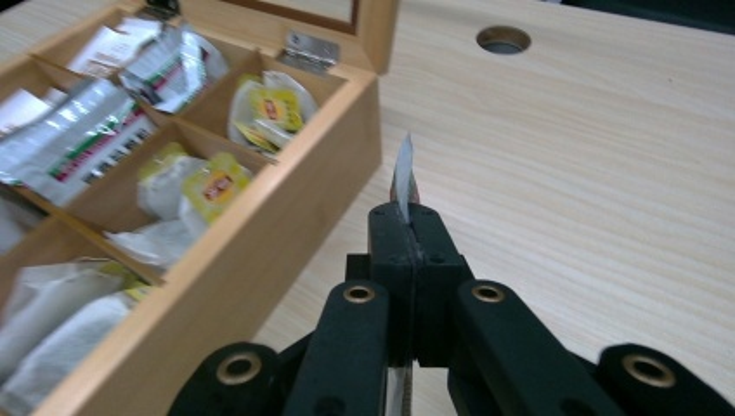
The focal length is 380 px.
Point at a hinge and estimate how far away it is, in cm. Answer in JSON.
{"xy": [309, 54], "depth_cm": 22.6}
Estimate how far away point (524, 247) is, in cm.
22.5
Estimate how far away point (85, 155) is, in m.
0.189
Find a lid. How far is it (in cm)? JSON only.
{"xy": [352, 23], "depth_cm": 20.8}
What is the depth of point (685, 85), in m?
0.298
